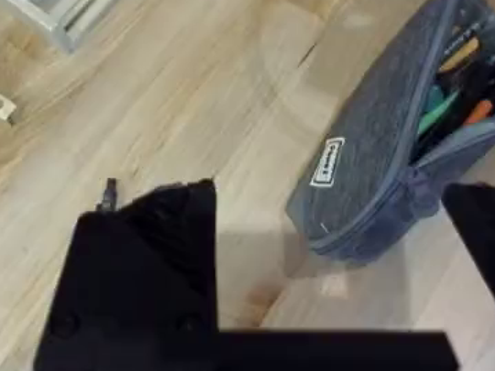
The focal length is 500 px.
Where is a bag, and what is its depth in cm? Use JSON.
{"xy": [368, 189], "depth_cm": 30.7}
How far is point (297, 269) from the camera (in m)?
0.378
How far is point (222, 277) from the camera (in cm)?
37.8
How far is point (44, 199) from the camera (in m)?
0.396
